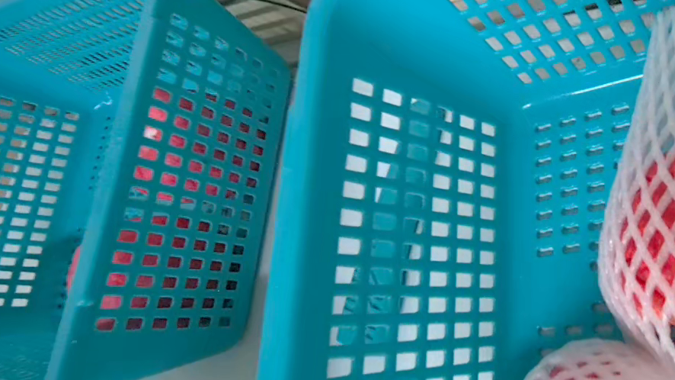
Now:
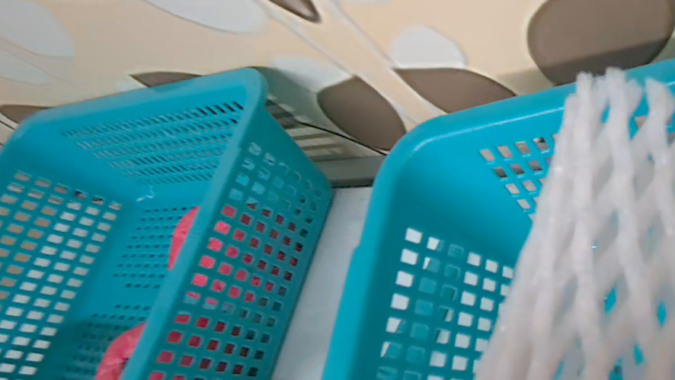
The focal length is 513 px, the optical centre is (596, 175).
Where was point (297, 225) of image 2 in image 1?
[254, 110]
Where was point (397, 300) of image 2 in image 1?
[352, 162]
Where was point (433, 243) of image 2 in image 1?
[391, 96]
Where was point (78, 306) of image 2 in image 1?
[59, 222]
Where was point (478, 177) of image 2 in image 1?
[430, 10]
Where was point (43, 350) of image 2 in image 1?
[33, 269]
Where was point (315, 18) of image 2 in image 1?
out of view
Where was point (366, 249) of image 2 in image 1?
[304, 106]
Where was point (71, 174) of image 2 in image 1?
[11, 83]
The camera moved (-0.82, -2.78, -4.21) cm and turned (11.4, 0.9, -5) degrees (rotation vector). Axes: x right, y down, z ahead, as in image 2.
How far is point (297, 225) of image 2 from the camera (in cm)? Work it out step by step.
In image 1: (254, 110)
Lens distortion: small
Without the rotation = (254, 110) rotated by (-11.4, -0.9, 5) degrees = (249, 182)
Shift in x = 249 - 297 = -48 px
Pixels from centre = 249 - 596 = -347 px
Depth = (focal length * move right - pixels from centre * move ahead) / shift = (513 * (-0.82) - (-347) * (-4.21)) / (-48) = (-420.66 - 1460.87) / (-48) = -1881.53 / (-48) = 39.2 cm
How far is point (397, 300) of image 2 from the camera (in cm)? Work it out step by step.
In image 1: (352, 162)
Lens distortion: small, but non-square pixels can throw off triangulation
Depth: about 25.8 cm
